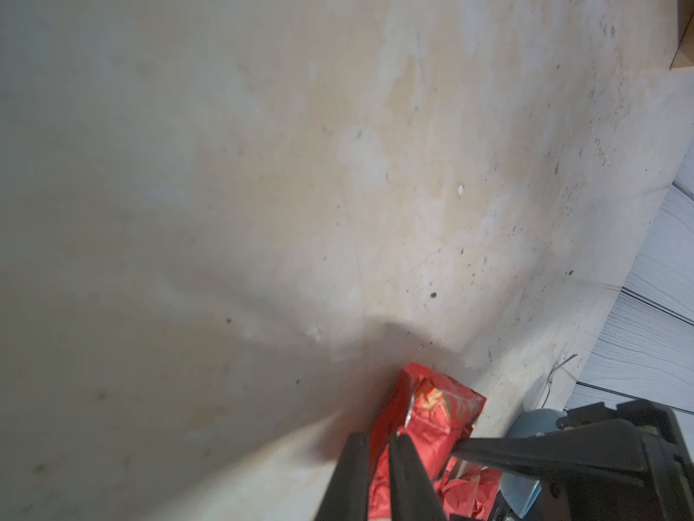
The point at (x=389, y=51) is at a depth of 70 millimeters.
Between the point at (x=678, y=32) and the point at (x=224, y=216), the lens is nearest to the point at (x=224, y=216).
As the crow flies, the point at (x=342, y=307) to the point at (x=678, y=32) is 328 millimeters.
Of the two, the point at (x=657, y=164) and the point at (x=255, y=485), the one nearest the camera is the point at (x=255, y=485).
